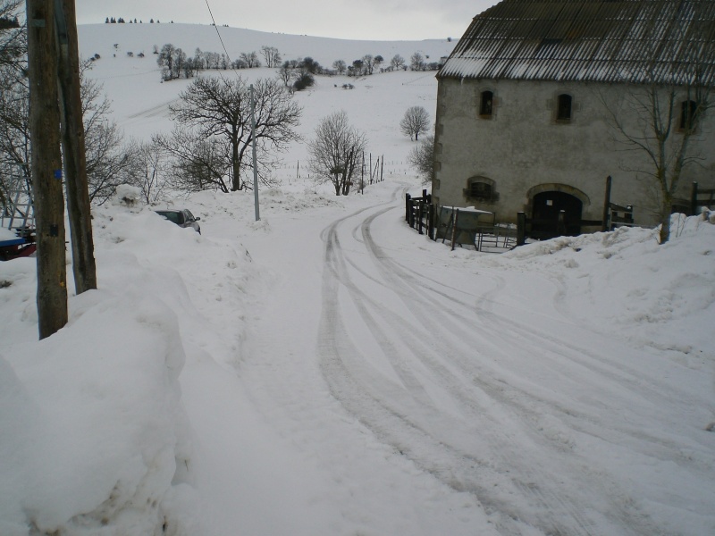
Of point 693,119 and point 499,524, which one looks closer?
point 499,524

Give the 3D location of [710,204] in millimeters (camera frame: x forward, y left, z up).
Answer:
(17016, -12190, 2209)

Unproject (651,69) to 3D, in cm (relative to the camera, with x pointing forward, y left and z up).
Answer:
(1172, -699, 473)

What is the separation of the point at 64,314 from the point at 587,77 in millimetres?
21796

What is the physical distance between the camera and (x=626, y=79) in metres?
20.0

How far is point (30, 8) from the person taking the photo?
4406 millimetres

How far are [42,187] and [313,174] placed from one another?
187 feet

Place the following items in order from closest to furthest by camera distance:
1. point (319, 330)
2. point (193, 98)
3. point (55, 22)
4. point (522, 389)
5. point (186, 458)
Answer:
point (186, 458) → point (55, 22) → point (522, 389) → point (319, 330) → point (193, 98)

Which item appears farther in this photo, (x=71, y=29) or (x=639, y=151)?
(x=639, y=151)

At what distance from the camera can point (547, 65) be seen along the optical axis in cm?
2145

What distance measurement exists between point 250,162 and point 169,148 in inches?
310

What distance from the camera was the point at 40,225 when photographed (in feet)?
15.1

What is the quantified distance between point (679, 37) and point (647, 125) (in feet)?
10.9

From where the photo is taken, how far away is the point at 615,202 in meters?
21.4

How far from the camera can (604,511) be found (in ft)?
14.5

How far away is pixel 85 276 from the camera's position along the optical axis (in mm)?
5613

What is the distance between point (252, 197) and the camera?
98.6 feet

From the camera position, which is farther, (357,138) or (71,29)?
(357,138)

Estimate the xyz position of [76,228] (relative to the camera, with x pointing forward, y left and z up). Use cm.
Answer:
(555, 317, 45)

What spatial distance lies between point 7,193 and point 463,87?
63.3ft

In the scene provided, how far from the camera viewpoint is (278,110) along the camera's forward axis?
36.1 m

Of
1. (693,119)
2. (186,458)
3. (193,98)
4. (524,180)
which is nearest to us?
(186,458)

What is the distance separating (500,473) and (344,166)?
4652 centimetres
